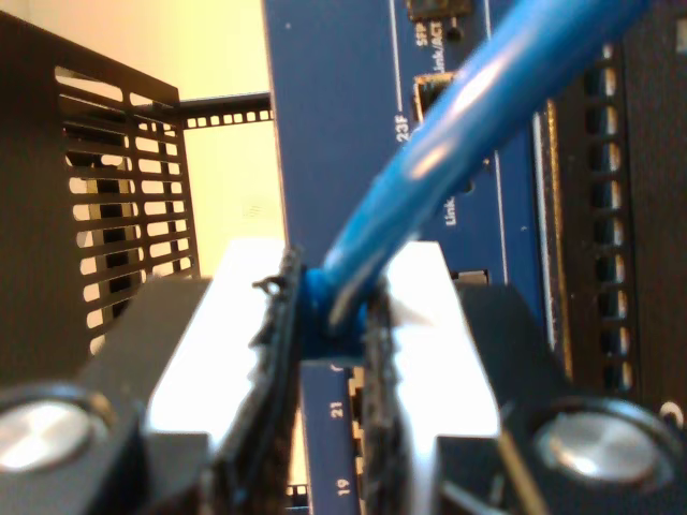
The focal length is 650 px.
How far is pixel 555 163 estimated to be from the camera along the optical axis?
103 mm

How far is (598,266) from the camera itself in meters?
0.104

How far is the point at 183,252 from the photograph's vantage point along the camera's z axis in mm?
533

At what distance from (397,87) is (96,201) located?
1.027 ft

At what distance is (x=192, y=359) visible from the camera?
2.94 inches

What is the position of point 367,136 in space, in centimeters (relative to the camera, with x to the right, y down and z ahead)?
(0.3, -2.1, 11.6)

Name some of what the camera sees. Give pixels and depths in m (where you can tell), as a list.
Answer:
- dark blue switch (334,129): 0.116 m
- blue cable (463,119)

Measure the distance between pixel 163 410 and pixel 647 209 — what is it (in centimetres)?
7.7

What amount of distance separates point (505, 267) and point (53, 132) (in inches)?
11.82

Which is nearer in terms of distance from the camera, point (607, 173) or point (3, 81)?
point (607, 173)

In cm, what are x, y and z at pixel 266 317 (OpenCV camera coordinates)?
(-1.1, 0.8, 8.4)

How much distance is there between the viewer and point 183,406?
6.7 cm

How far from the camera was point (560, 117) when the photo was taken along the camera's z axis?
0.102 meters

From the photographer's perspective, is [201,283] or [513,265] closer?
[201,283]

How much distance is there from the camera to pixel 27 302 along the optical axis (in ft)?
0.998

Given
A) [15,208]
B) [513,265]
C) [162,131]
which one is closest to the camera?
[513,265]

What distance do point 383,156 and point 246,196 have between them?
1.922 metres

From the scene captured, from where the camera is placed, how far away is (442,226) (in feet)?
0.380
